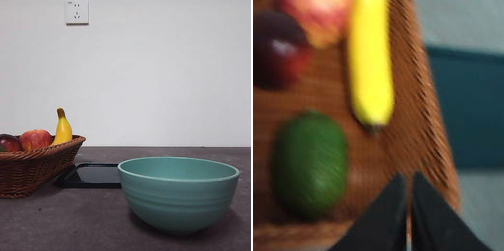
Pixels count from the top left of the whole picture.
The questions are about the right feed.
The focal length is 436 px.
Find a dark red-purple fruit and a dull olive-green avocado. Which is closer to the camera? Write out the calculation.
Dark red-purple fruit: pixel (271, 48), depth ~ 35.1 cm
Dull olive-green avocado: pixel (311, 164), depth ~ 30.5 cm
Comparison: 30.5 < 35.1
Answer: dull olive-green avocado
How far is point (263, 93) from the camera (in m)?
0.384
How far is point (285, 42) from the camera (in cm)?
35.5
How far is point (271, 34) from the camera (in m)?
0.352
